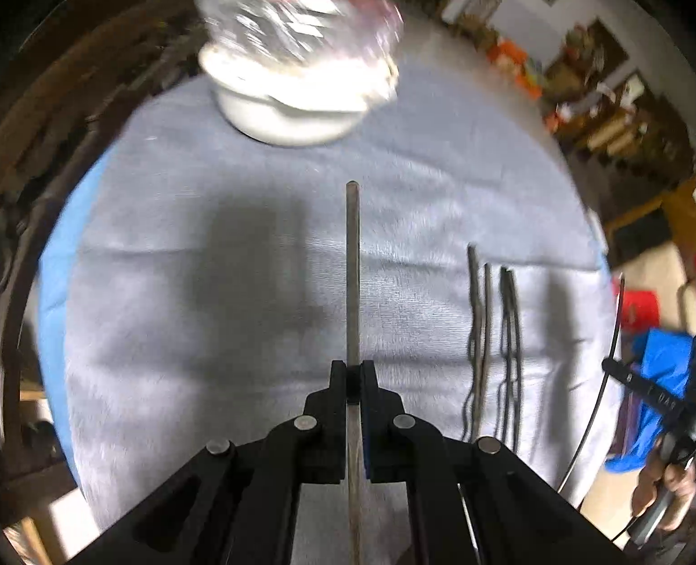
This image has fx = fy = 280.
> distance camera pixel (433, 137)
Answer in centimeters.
33.5 centimeters
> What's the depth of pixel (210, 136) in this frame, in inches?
9.4 inches
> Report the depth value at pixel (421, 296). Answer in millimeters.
253 millimeters
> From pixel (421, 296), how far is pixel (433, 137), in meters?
0.236 meters
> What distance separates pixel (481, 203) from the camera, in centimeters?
32.2 centimeters
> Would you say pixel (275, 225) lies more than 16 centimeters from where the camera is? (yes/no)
Yes
